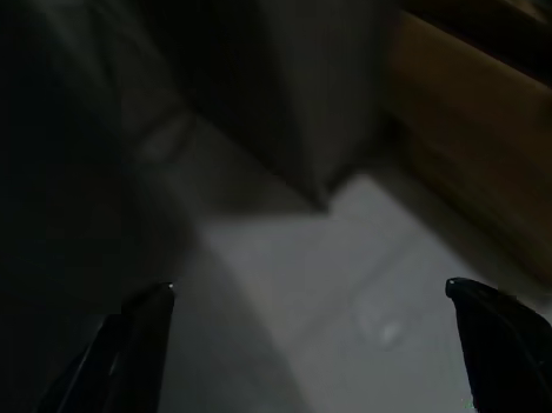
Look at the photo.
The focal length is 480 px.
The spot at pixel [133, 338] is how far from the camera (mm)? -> 85 millimeters.
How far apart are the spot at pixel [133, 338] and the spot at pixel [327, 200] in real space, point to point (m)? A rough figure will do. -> 0.80 meters.
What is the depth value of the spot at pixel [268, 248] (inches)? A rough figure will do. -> 33 inches.
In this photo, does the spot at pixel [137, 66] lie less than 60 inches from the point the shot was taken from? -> Yes.
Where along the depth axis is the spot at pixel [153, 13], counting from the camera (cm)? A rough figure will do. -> 79 centimeters.
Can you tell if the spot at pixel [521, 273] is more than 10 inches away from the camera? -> Yes.
